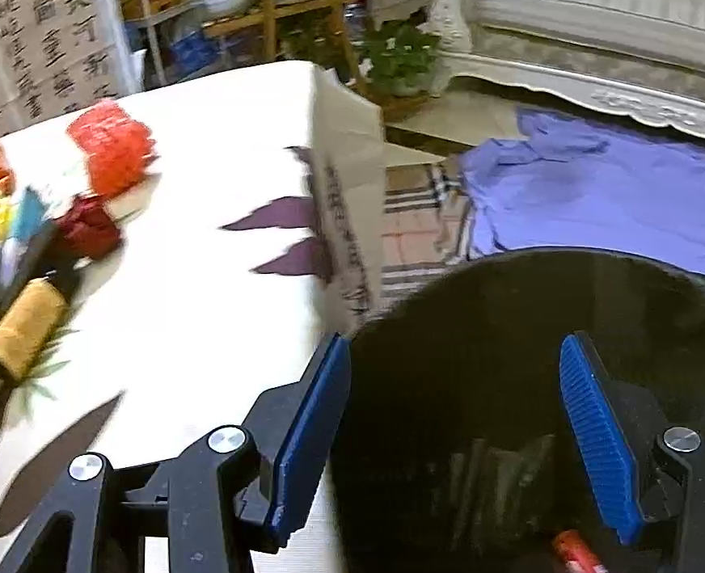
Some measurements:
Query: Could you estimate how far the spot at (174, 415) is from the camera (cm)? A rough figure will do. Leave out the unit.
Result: 18
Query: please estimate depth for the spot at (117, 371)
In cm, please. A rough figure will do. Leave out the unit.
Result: 20
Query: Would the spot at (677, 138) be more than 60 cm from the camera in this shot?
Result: Yes
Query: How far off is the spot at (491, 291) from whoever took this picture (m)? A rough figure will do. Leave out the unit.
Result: 0.31
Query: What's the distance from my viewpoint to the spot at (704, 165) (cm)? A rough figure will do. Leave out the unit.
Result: 116
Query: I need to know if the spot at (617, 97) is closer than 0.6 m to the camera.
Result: No
